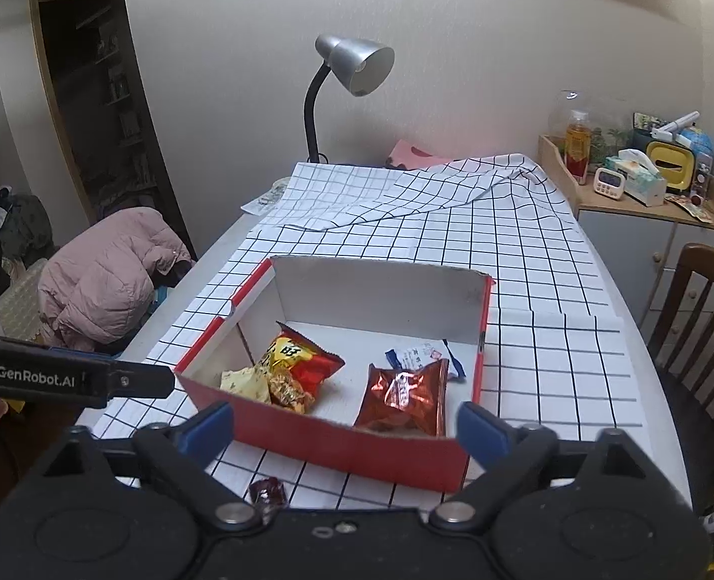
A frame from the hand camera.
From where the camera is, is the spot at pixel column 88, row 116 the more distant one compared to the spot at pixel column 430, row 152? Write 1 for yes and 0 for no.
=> 1
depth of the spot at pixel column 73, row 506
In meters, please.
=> 0.044
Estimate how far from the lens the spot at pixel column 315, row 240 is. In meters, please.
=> 0.731
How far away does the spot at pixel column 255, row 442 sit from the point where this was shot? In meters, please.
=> 0.362
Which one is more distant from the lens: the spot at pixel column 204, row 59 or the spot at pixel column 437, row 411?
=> spot at pixel column 204, row 59
